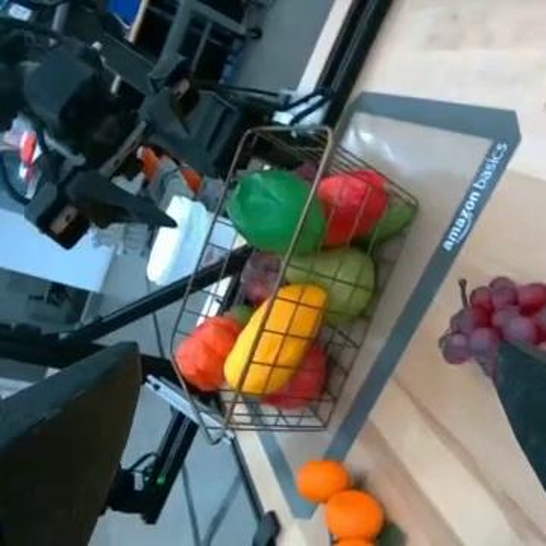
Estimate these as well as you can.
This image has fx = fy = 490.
the large green fruit at [338, 267] left or right of hand: Right
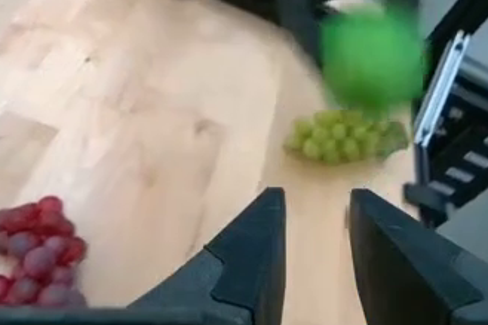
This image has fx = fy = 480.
the large green fruit at [373, 43] left or right of hand: Right
